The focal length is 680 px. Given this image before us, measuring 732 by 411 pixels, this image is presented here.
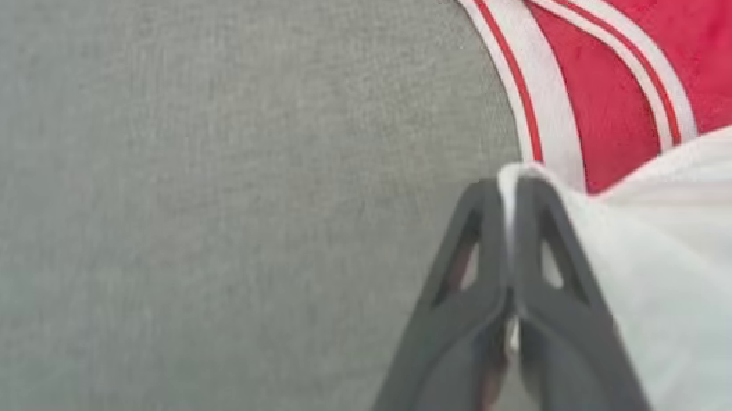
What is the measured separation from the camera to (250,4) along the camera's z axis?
0.307 m

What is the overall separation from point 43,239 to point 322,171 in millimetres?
114

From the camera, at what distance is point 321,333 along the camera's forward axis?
257 millimetres

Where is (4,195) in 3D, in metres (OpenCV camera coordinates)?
(-0.144, -0.006, 0.315)

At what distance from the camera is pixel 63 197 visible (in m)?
0.306

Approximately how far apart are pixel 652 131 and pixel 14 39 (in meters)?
0.288

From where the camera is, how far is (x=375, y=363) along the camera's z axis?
250 mm

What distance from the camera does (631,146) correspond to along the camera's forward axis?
0.239 meters

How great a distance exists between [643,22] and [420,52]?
0.298 feet

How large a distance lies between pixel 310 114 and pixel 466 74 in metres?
0.064

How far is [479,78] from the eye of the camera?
0.263 m

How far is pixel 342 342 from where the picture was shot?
10.03 inches

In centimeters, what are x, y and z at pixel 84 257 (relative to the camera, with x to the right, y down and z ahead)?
(-10.5, 1.8, 29.4)

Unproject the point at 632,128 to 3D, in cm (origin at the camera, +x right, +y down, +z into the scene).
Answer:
(9.7, -2.7, 24.0)

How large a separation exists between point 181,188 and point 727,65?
0.216 meters

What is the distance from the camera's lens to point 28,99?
32.7cm

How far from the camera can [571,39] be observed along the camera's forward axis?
0.254 meters

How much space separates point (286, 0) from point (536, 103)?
0.122 m
